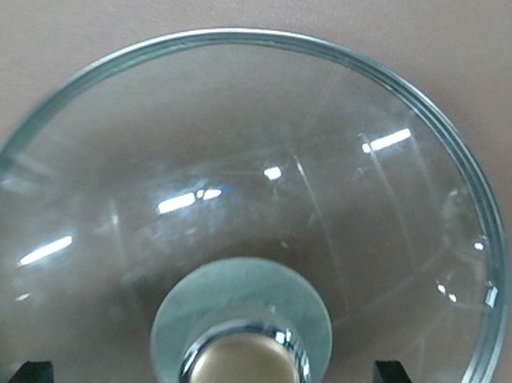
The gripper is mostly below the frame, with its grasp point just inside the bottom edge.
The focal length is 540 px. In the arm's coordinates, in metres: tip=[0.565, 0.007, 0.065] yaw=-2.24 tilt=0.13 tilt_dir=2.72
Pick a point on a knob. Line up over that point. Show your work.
Knob: at (245, 382)
Spot straight below the gripper: (216, 352)
Offset right in the image ≈ 0.009 m
Offset up in the image ≈ -0.010 m
Image right, in the arm's axes = (cos(yaw), sin(yaw)) = (cos(-2.24), sin(-2.24)) = (-0.620, -0.784)
Image up, in the arm's axes = (-sin(yaw), cos(yaw)) = (0.784, -0.620)
Move = offset right × image right + offset up × image up = 0.009 × (-0.620, -0.784) + (-0.010) × (0.784, -0.620) = (-0.013, -0.001) m
Goal = tip + move = (0.565, 0.007) + (-0.013, -0.001) = (0.552, 0.006) m
Distance to move = √((-0.013)² + (-0.001)²) = 0.013 m
Already lined up (within 0.02 m)? 0.013 < 0.02, so yes
